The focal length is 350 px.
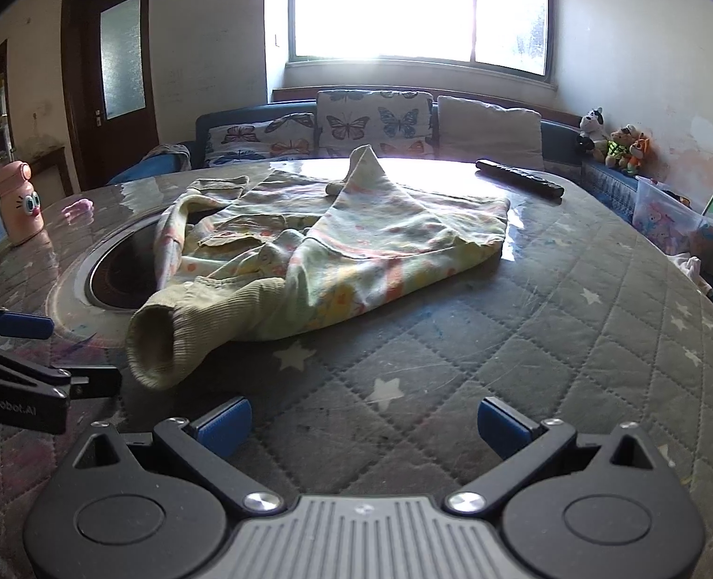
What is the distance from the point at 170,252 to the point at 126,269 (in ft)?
0.339

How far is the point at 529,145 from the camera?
1.641 meters

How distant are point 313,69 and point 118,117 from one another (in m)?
1.562

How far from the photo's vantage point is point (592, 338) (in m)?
0.209

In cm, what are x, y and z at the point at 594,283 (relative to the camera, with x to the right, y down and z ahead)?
(22.0, -1.0, 27.0)

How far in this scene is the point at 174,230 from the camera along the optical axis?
0.276m

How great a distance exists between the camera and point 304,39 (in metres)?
2.214

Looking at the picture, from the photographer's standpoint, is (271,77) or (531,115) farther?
(271,77)

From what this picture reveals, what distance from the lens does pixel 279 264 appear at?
254mm

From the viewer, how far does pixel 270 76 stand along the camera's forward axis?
6.097ft

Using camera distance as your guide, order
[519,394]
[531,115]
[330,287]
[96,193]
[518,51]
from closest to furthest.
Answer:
1. [519,394]
2. [330,287]
3. [96,193]
4. [531,115]
5. [518,51]

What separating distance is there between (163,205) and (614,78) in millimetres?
2449

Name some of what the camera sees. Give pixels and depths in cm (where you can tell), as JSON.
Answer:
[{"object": "black remote control", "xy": [519, 177], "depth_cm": 51.9}, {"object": "bright window", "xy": [411, 23]}, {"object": "peak", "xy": [364, 163], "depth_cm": 41.6}]

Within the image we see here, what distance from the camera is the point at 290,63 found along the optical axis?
2195 millimetres

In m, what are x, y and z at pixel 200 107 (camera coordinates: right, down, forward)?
(-0.980, -1.165, 1.831)

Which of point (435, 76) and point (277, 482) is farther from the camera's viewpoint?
point (435, 76)

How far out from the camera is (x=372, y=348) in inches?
8.17

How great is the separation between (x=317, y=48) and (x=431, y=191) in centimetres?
257.6
